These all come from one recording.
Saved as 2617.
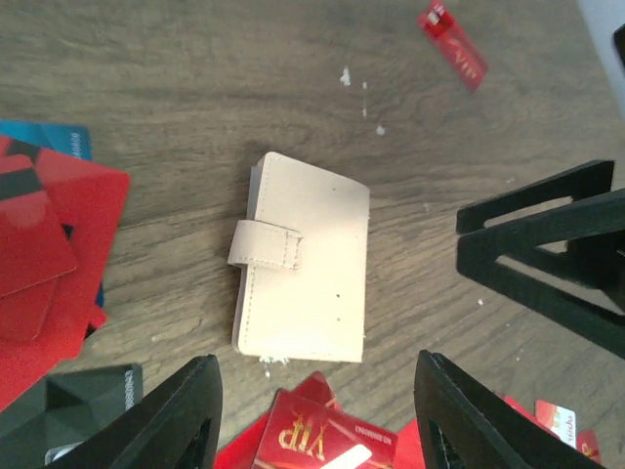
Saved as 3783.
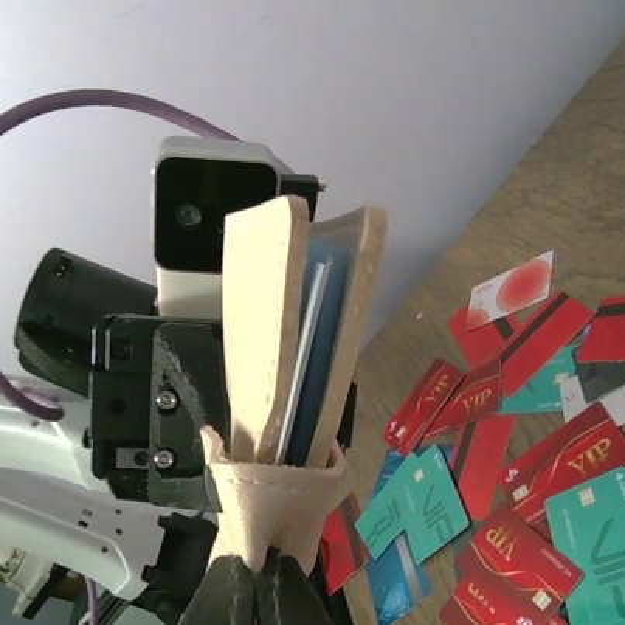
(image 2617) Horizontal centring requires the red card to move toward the right.
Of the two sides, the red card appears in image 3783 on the right.
